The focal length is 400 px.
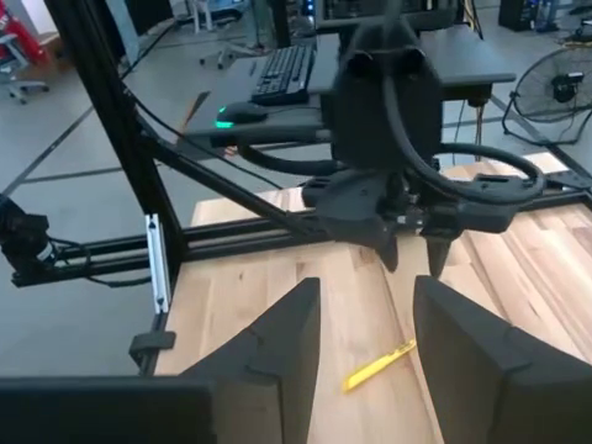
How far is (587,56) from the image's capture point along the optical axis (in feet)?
7.067

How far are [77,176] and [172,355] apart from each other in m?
2.739

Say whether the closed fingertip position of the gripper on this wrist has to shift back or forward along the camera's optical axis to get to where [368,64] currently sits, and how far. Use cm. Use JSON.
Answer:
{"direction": "forward", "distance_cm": 9.9}

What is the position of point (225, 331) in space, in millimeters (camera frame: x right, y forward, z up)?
(-99, 578, -155)

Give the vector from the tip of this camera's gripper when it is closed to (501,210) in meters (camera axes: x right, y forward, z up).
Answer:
(0.120, 0.154, 0.027)

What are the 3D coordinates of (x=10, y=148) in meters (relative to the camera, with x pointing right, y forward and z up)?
(-2.329, 3.486, 0.602)

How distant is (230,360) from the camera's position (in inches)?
2.46

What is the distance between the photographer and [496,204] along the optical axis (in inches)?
10.09

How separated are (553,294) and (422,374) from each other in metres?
0.233

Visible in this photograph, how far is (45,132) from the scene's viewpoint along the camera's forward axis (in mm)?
3669

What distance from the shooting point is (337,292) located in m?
0.601

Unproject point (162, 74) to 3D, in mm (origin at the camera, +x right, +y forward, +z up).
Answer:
(-1411, 4404, 1571)

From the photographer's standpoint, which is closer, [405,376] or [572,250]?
[405,376]

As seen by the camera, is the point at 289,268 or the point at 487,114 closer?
the point at 289,268

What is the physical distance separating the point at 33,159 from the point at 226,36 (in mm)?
2471

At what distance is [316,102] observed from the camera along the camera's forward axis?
101.9 centimetres

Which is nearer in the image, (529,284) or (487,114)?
(529,284)

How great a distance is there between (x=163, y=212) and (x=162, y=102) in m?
3.379

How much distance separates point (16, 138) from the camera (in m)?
3.647

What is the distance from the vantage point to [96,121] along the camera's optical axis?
12.220ft

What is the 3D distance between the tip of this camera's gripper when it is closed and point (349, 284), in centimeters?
51.3

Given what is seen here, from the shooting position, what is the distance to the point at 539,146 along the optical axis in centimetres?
244.6

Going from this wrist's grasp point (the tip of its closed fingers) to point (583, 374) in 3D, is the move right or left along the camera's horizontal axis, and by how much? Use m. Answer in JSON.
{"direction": "right", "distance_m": 0.022}

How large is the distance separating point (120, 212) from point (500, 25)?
15.628 feet

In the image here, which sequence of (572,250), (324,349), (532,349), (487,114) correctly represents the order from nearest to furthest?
(532,349) → (324,349) → (572,250) → (487,114)

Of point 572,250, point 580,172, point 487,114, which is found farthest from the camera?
point 487,114

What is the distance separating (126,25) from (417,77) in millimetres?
5673
